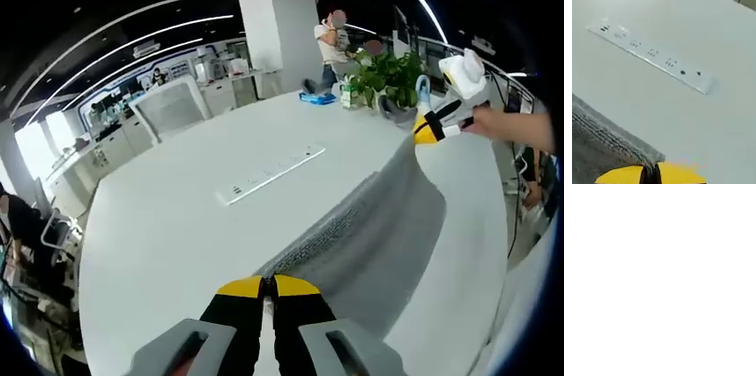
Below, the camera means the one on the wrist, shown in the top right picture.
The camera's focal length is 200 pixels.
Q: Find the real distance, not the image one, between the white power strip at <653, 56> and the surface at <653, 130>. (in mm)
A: Approximately 162 millimetres.
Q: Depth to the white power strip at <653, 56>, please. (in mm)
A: Somewhere near 375 millimetres.
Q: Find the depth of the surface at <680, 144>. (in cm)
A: 26.5 centimetres.
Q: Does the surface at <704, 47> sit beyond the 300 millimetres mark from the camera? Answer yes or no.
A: Yes.
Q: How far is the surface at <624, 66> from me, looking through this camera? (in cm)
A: Close to 34.0 centimetres.
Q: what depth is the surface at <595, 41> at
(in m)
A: Close to 0.368 metres.
